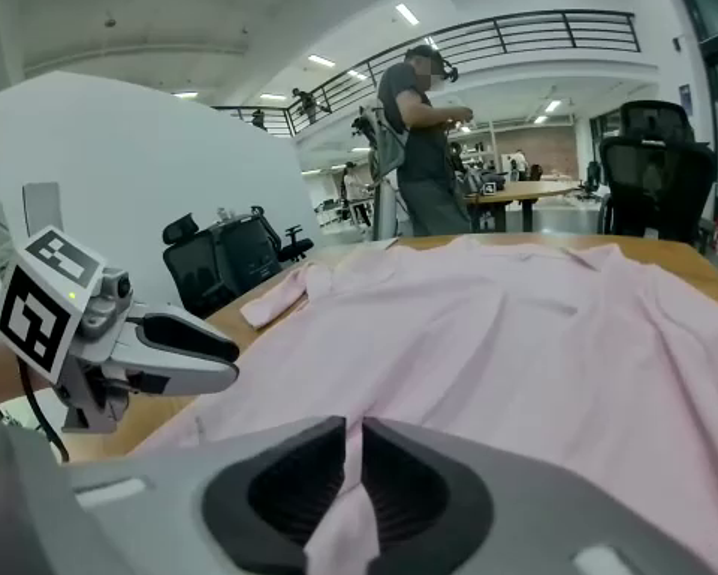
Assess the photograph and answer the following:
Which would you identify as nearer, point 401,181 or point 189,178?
point 401,181

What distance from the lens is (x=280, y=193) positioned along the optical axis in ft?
10.893

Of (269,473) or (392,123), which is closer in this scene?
(269,473)

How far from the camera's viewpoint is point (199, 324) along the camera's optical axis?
0.188 m

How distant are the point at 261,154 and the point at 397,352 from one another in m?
3.806

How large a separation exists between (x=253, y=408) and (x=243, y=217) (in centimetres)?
232.6

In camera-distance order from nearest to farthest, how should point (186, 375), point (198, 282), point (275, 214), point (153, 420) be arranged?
point (186, 375) → point (153, 420) → point (198, 282) → point (275, 214)

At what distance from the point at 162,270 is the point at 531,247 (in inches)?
105.16

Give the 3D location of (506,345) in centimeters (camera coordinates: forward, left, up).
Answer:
(17.2, -12.8, -4.8)

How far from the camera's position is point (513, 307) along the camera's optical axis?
216mm

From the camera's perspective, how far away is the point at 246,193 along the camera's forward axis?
2.752 meters

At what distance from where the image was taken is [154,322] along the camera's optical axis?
15.5 cm

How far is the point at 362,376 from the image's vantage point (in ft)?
0.621

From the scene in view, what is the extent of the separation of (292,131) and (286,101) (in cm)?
87.6

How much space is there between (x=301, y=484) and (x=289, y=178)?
411.0 centimetres

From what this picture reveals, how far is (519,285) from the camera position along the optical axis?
10.00 inches

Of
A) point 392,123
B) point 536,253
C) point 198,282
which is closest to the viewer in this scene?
point 536,253

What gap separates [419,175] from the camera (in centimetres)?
104.4

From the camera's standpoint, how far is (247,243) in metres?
2.118

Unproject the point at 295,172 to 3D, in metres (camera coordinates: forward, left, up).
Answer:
(3.682, 1.097, 2.023)

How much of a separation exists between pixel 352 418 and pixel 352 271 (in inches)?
11.42

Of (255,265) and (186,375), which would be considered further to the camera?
(255,265)

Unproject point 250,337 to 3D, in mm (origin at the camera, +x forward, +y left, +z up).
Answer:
(336, 175, -79)
